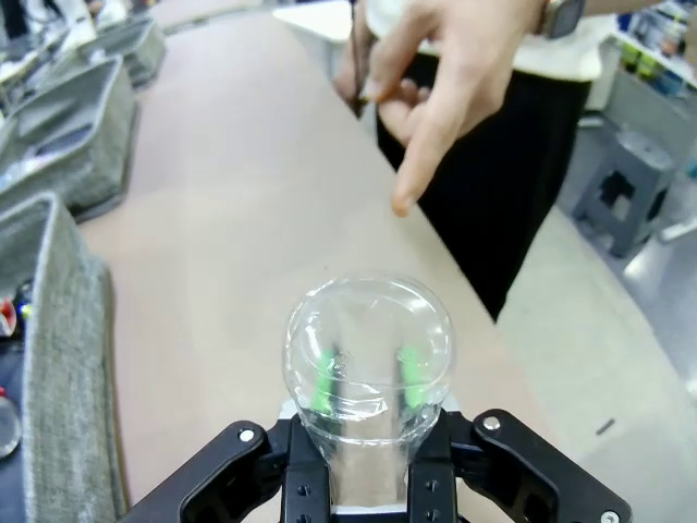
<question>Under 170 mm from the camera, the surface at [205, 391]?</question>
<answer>no</answer>
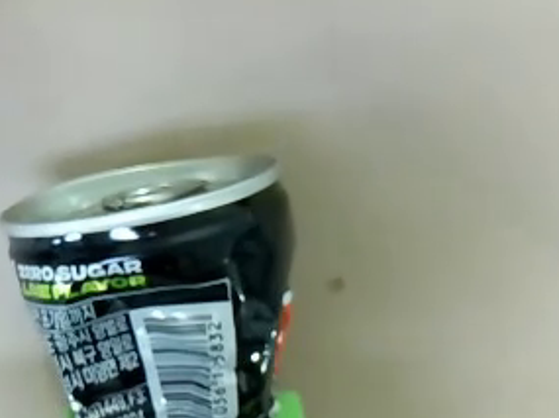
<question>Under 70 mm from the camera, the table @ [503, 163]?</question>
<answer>no</answer>
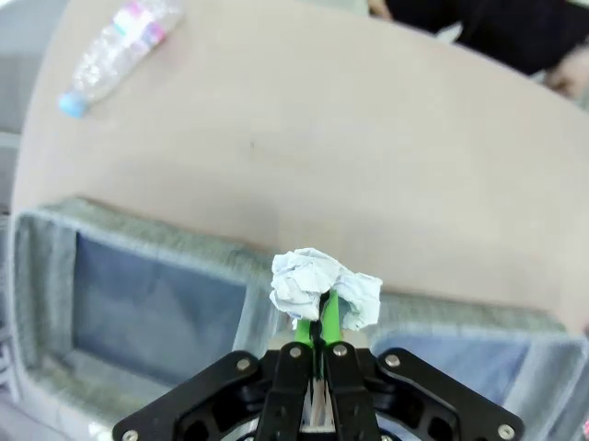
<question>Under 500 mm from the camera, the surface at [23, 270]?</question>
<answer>yes</answer>
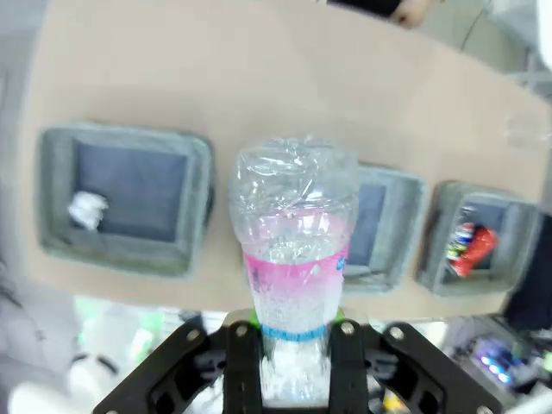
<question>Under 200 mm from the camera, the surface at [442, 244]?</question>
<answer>no</answer>
